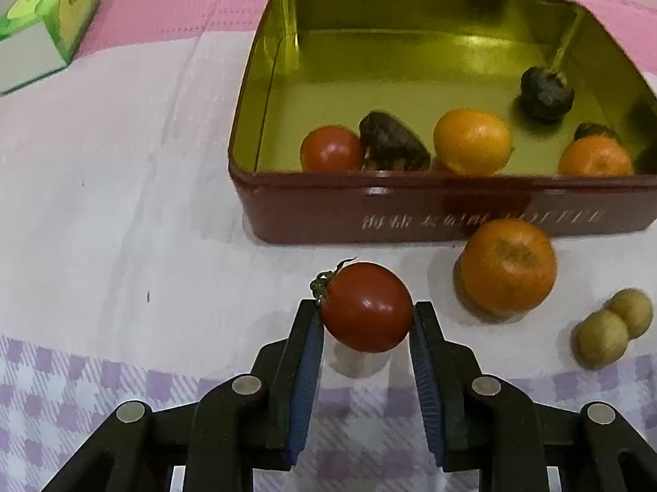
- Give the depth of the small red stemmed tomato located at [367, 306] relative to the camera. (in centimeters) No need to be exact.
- About 11 cm from the camera.
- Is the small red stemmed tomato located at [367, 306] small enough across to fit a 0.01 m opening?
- no
